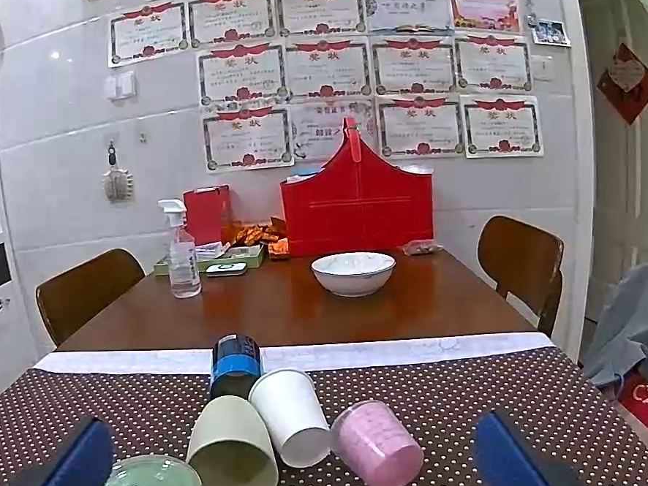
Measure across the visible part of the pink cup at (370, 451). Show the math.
Actual size ≈ 6.1 cm
Edges: (349, 470), (402, 423)
Size in pixels = √((402 − 349)² + (470 − 423)²) = 71 px
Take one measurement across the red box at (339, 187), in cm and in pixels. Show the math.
Actual size ≈ 41.2 cm
Edges: (279, 191), (431, 183)
Size in pixels = √((431 − 279)² + (191 − 183)²) = 152 px
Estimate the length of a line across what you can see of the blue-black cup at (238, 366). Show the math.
Actual size ≈ 5.8 cm
Edges: (211, 366), (262, 366)
Size in pixels = 262 − 211 = 51 px
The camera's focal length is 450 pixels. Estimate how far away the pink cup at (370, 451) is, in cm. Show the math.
Depth = focal length × actual size / size in pixels = 450 × 6.1 / 71 = 38.7 cm
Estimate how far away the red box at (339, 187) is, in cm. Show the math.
Depth = focal length × actual size / size in pixels = 450 × 41.2 / 152 = 122.0 cm
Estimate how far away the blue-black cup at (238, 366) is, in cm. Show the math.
Depth = focal length × actual size / size in pixels = 450 × 5.8 / 51 = 51.2 cm
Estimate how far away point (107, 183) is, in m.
1.397
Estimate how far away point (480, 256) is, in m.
1.226
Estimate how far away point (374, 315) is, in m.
0.768
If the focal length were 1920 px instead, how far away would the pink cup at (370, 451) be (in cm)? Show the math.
Depth = focal length × actual size / size in pixels = 1920 × 6.1 / 71 = 165.0 cm
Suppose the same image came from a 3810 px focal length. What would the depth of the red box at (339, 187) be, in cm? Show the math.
Depth = focal length × actual size / size in pixels = 3810 × 41.2 / 152 = 1032.7 cm
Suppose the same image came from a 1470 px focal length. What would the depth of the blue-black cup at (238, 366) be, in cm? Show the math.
Depth = focal length × actual size / size in pixels = 1470 × 5.8 / 51 = 167.2 cm
